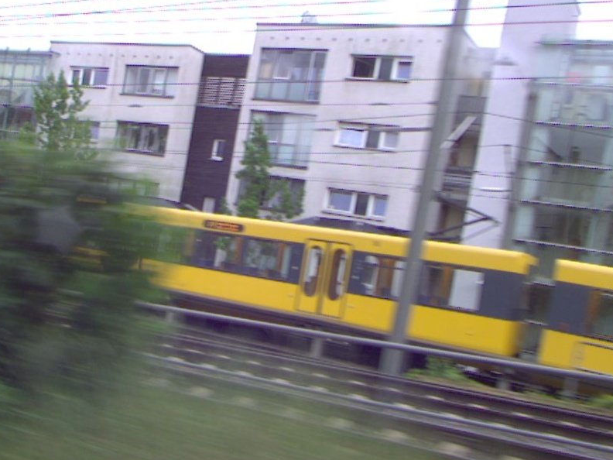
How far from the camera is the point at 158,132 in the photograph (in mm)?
36986

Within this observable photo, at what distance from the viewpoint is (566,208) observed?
28.1 meters

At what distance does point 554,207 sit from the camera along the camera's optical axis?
2846 cm

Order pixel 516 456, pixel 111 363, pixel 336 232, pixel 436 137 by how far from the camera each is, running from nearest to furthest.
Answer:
pixel 111 363
pixel 516 456
pixel 436 137
pixel 336 232

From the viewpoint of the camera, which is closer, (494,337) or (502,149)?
(494,337)

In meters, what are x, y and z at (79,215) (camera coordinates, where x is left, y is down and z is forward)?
(1.23, -0.07, 4.02)

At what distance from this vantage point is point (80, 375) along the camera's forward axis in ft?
13.8

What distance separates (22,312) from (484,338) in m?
17.4

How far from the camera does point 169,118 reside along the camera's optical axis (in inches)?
1436

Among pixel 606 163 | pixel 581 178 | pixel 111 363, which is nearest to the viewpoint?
pixel 111 363

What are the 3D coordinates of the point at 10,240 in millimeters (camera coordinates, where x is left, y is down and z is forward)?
(1552, 48, 3859)

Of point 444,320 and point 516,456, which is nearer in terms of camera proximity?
point 516,456

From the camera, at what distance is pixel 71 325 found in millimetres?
4150

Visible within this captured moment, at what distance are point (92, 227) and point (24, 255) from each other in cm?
39

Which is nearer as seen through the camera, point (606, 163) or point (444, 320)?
point (444, 320)

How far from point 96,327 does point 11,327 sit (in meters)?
0.47

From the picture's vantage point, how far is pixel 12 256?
3716mm

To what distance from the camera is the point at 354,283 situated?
2166 centimetres

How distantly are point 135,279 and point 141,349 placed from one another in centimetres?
39

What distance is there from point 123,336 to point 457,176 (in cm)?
2846

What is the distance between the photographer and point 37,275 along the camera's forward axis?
371cm

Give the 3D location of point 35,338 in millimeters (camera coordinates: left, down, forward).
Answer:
(1447, 549, 3905)

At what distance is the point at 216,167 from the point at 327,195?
21.4 ft
